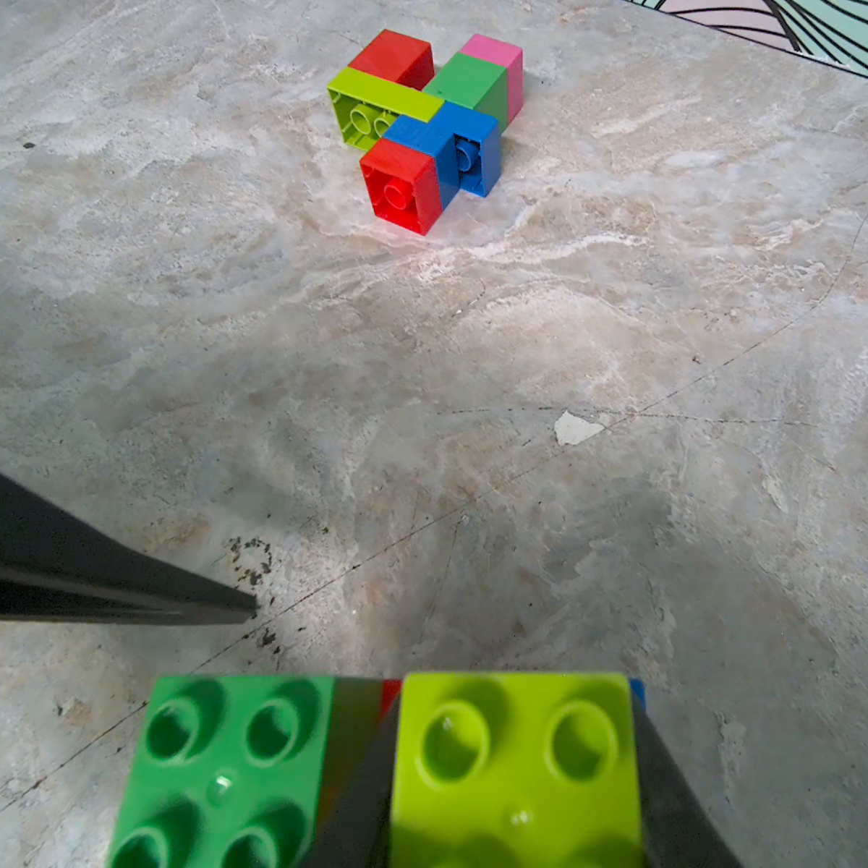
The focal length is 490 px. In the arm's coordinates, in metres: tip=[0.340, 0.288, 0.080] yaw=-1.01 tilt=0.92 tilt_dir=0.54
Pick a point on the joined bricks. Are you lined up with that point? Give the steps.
Joined bricks: pixel (429, 121)
Spot straight below the gripper: (508, 707)
Offset right in the image ≈ -0.040 m
Offset up in the image ≈ 0.248 m
Image right, in the arm's axes = (cos(yaw), sin(yaw)) = (cos(-1.01), sin(-1.01)) = (0.532, -0.847)
Image up, in the arm's axes = (-sin(yaw), cos(yaw)) = (0.847, 0.532)
Move = offset right · image right + offset up · image up = -0.040 · (0.532, -0.847) + 0.248 · (0.847, 0.532) = (0.189, 0.166) m
Goal = tip + move = (0.340, 0.288) + (0.189, 0.166) = (0.529, 0.454) m
Distance to move = √(0.189² + 0.166²) = 0.252 m
Lined up (within 0.02 m)? 0.252 ≥ 0.02, so no
